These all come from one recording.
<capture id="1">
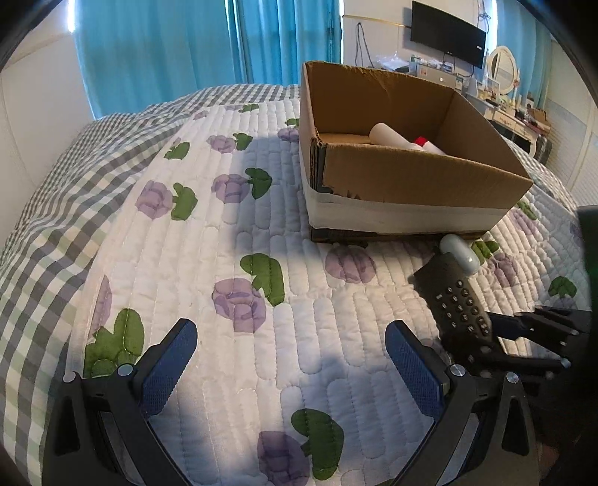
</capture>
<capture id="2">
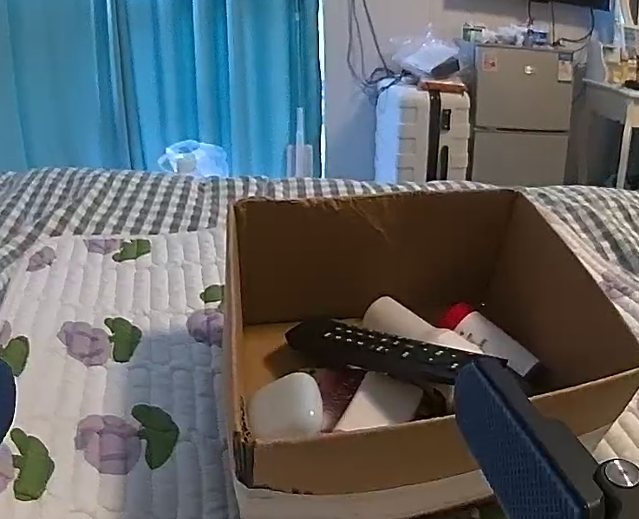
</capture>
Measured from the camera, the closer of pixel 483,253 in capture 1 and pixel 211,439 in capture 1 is pixel 211,439 in capture 1.
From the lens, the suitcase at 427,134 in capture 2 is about one hundred seventy-six centimetres away.
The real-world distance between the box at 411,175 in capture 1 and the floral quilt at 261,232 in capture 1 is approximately thirteen centimetres.
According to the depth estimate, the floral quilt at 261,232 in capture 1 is twenty centimetres from the camera.
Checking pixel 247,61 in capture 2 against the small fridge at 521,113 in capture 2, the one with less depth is the small fridge at 521,113 in capture 2.
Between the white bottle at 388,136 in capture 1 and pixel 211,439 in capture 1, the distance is thirty-three centimetres.
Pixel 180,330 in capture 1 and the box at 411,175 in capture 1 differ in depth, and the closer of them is pixel 180,330 in capture 1.
